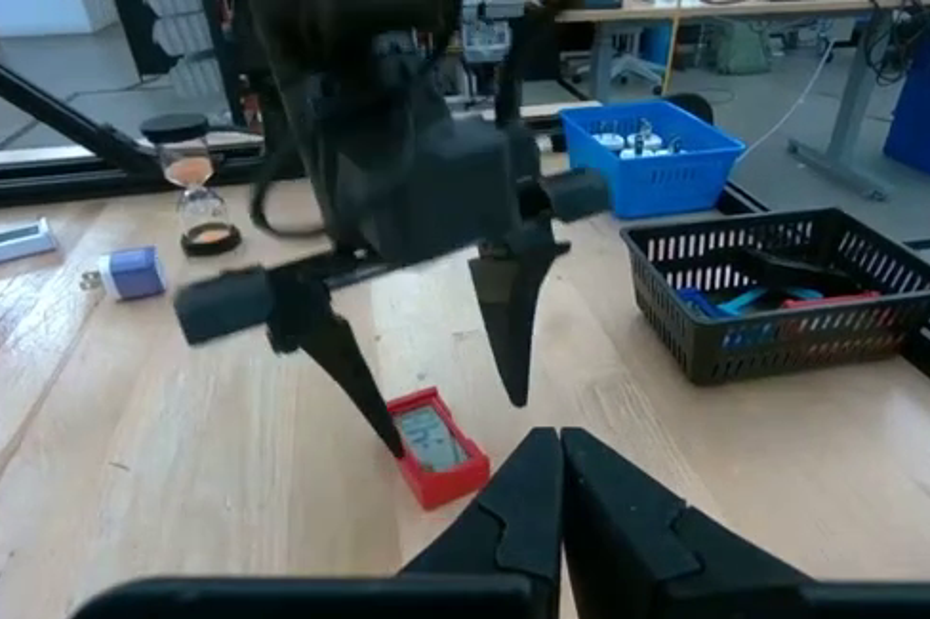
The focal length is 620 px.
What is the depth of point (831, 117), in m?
3.32
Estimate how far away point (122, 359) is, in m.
0.38
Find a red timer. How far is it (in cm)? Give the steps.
Pixel: (444, 463)
Endpoints: (399, 463), (460, 433)
Size in the image = √((460 - 399)² + (463 - 433)²) = 68 px
Physical size ≈ 3.4 cm
Depth = focal length · physical size / size in the image = 620 · 3.4 / 68 = 31.0 cm
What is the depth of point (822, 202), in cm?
252.3
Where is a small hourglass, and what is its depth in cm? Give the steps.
Pixel: (174, 132)
Endpoints: (171, 115), (211, 254)
Size in the image = √((211 - 171)² + (254 - 115)²) = 145 px
Physical size ≈ 10.4 cm
Depth = focal length · physical size / size in the image = 620 · 10.4 / 145 = 44.5 cm
